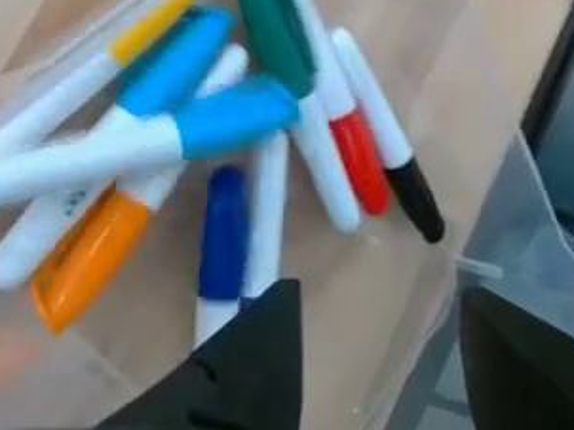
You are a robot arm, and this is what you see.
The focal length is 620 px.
**Question:** If a sheet slid horizontally across the camera's lens and covered the orange cap near x=90, y=255 before the blue-capped marker near x=225, y=120, which side did it come in from, right or left?
**Answer:** Left

**Question:** Reading the image from its right edge, does the blue-capped marker near x=225, y=120 come later than the orange cap near x=90, y=255?
**Answer:** No

**Question:** If the items were listed from top to bottom as they appear in the image, would the blue-capped marker near x=225, y=120 come after the blue cap near x=225, y=227?
**Answer:** No

